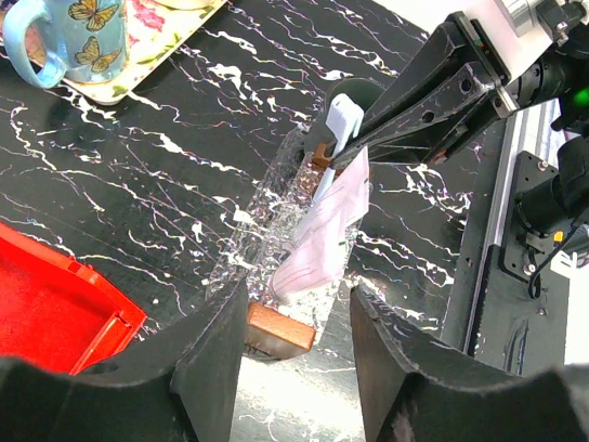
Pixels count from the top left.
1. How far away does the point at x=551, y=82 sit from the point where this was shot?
322 mm
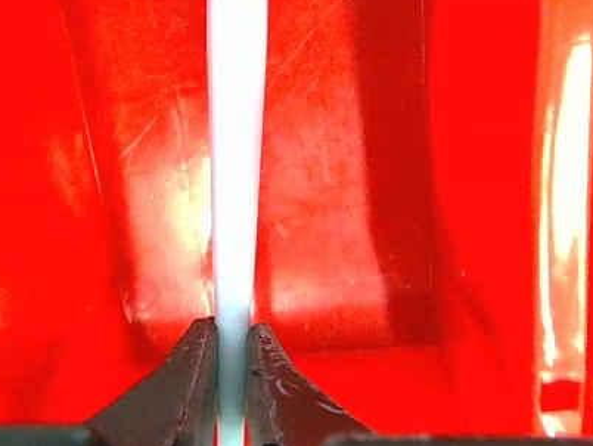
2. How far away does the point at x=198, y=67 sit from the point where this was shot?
160 mm
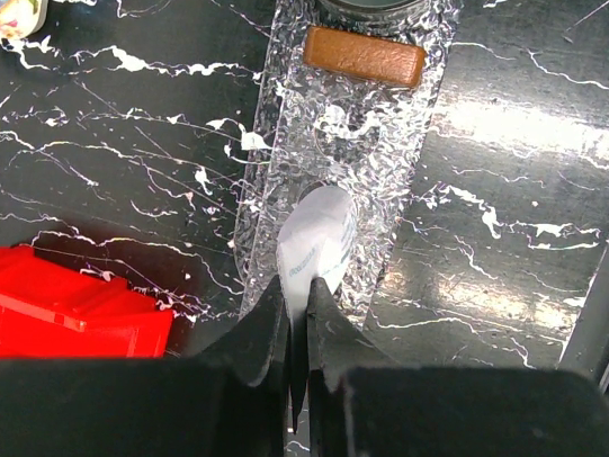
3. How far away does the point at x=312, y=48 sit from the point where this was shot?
219 mm
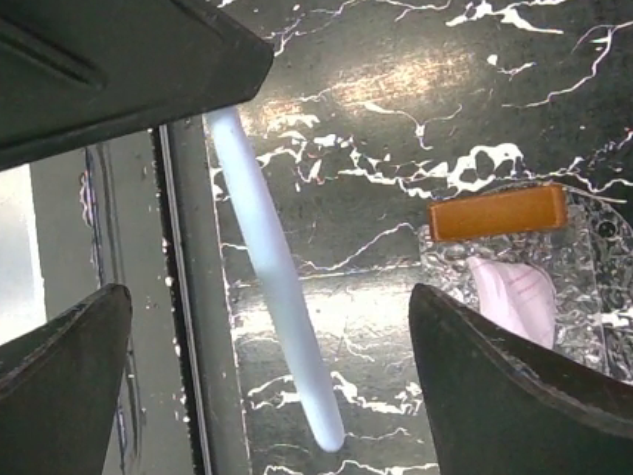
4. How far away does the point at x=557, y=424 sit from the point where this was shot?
75 mm
